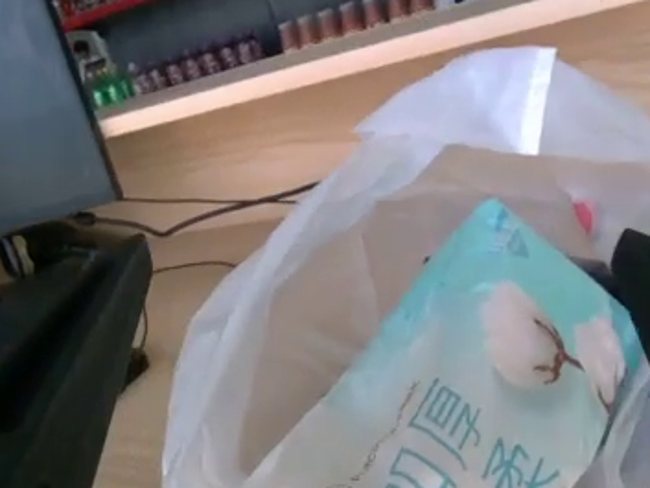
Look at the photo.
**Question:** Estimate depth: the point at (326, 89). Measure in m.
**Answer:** 0.590 meters

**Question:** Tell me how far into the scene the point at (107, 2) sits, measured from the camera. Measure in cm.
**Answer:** 202.7 centimeters

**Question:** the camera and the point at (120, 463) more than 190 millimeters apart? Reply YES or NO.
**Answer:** YES

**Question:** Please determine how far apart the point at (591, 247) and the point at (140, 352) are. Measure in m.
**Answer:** 0.353 meters

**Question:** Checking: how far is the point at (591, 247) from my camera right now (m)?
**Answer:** 0.366 meters

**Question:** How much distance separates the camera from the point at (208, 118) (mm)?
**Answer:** 648 millimeters

